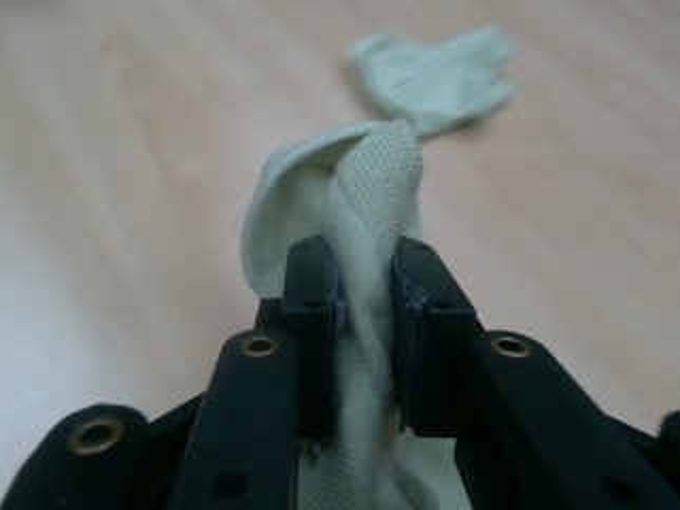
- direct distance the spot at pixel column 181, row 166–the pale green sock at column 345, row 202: 143 millimeters
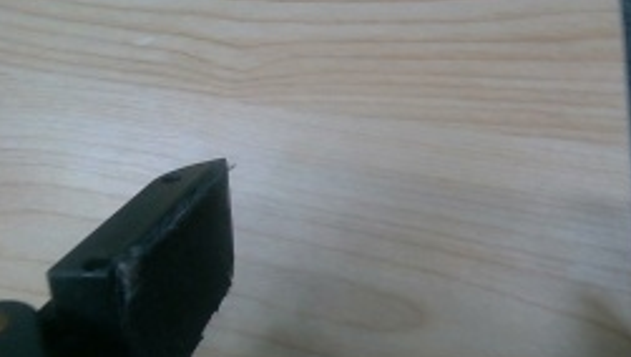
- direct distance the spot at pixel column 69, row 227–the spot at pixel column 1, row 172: 26 millimeters
